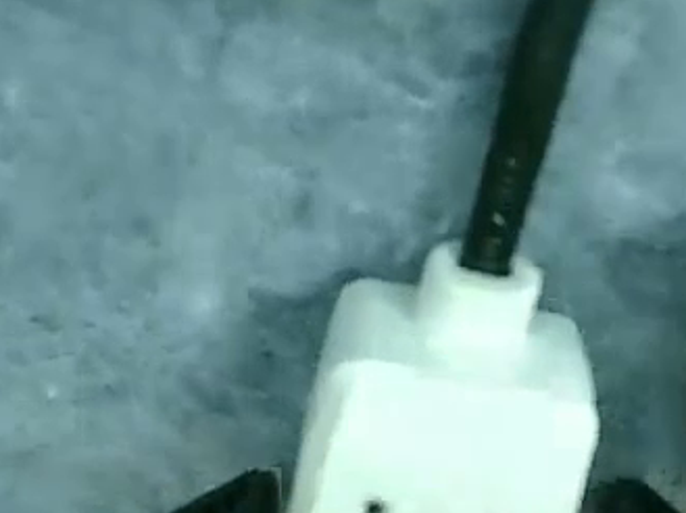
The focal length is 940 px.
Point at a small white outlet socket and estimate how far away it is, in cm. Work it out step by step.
Location: (436, 441)
Edges: (300, 436), (579, 505)
Size in pixels = sqrt((579 - 300)^2 + (505 - 436)^2) = 287 px
Actual size: about 3.4 cm
Depth = focal length * actual size / size in pixels = 940 * 3.4 / 287 = 11.1 cm
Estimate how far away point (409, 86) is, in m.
0.099
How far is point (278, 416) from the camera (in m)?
0.130
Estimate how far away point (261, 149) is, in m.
0.104
